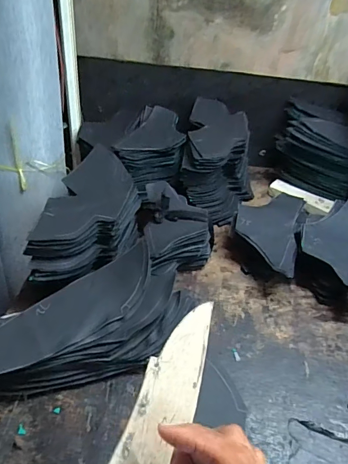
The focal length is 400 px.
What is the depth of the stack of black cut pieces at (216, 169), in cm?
66.0
